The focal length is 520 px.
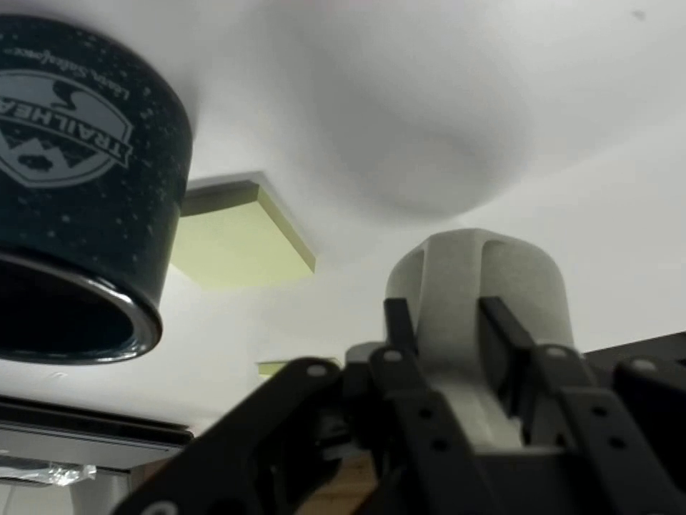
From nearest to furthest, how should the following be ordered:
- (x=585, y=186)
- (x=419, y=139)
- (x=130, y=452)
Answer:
1. (x=419, y=139)
2. (x=585, y=186)
3. (x=130, y=452)

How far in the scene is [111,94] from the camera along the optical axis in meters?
0.17

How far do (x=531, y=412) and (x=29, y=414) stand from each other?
653 mm

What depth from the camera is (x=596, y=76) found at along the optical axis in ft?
0.64

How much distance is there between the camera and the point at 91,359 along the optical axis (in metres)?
0.21

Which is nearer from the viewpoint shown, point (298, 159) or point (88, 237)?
point (88, 237)

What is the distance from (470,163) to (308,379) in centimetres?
15.6

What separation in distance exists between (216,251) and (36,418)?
477 millimetres

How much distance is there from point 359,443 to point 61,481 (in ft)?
3.52

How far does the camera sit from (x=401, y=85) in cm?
19.9

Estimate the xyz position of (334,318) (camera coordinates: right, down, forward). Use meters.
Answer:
(-0.007, 0.046, 0.393)

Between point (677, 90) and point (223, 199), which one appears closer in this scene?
point (677, 90)

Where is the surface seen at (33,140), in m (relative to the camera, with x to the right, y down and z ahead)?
(-0.089, -0.034, 0.154)

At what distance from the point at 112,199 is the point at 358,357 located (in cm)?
8.9

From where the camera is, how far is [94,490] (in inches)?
59.08

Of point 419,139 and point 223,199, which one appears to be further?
point 223,199

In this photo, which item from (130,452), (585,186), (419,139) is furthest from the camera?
(130,452)

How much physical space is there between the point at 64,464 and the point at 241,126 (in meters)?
0.92

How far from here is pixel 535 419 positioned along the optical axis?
0.12 m

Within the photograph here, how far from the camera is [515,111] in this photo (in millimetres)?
210

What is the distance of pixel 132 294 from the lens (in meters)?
0.16

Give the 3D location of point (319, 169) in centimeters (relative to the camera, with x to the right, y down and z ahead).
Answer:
(-1.1, -4.1, 24.3)

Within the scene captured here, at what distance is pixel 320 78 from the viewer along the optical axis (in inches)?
7.74
